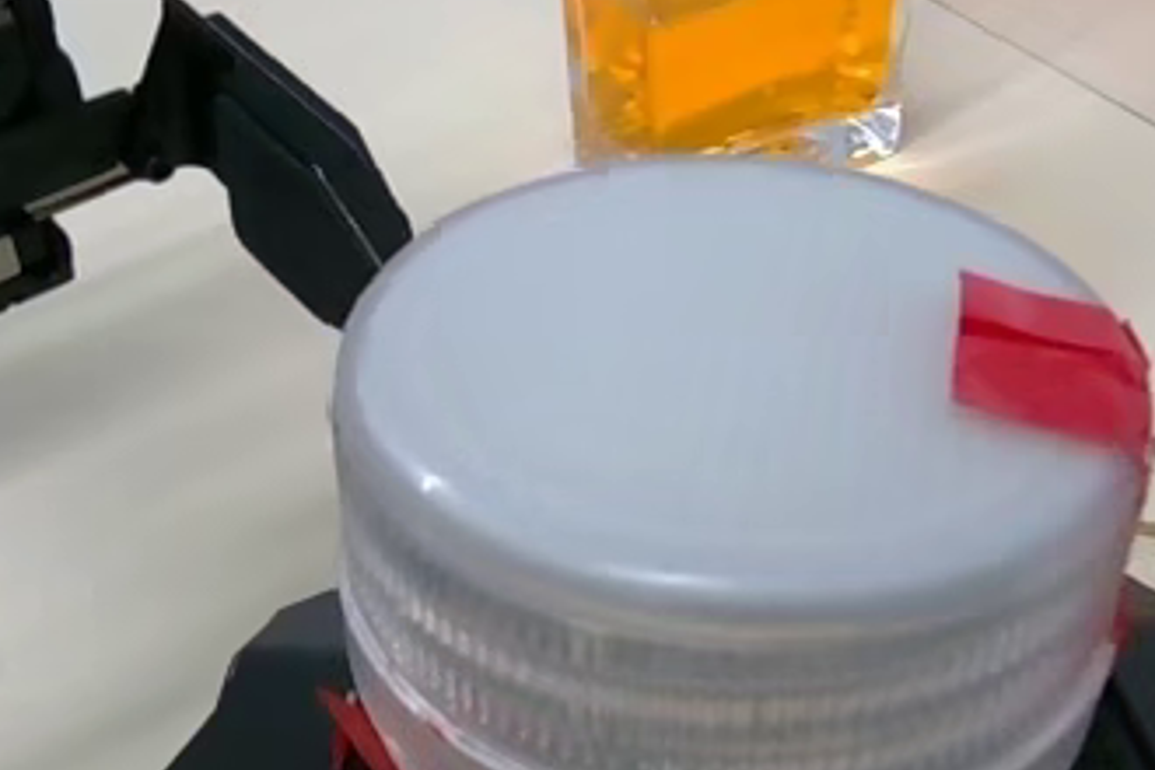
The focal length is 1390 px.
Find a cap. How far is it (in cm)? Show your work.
Pixel: (733, 449)
Edge pixels: (344, 533), (1128, 533)
Apparent size = 1128 - 344 = 784 px
True size ≈ 3.4 cm
Depth = focal length × true size / apparent size = 1390 × 3.4 / 784 = 6.0 cm
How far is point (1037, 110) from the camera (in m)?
0.443
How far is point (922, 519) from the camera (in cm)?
5.5
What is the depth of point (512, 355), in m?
0.063
